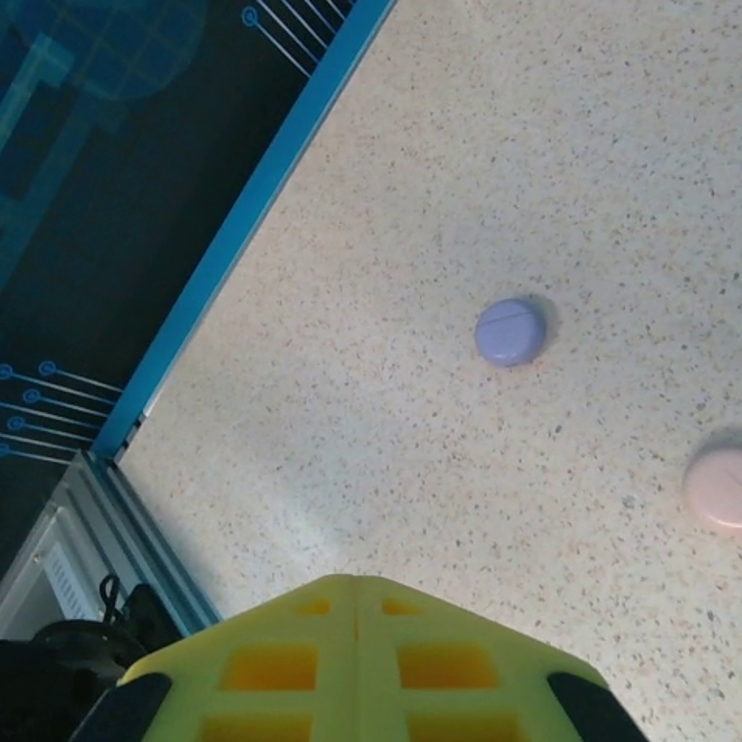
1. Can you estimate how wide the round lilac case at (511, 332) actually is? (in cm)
roughly 5.1 cm
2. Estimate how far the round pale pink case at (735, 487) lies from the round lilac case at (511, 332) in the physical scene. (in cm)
roughly 16.6 cm
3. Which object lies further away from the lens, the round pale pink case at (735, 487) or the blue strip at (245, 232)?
the blue strip
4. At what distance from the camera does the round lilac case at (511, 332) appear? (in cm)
roughly 42.7 cm
